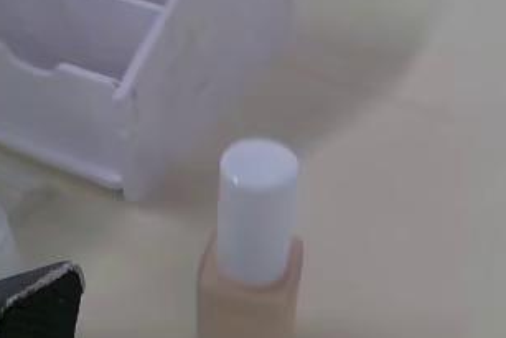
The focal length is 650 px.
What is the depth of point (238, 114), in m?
0.383
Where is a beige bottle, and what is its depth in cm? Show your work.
Position in the image: (253, 259)
Endpoints: (204, 259), (300, 271)
Apparent span = √((300 − 204)² + (271 − 259)²) = 97 px
True span ≈ 3.3 cm
Distance from the camera = focal length × true span ÷ apparent span = 650 × 3.3 ÷ 97 = 22.1 cm
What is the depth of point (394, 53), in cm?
43.9
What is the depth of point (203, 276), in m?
0.220
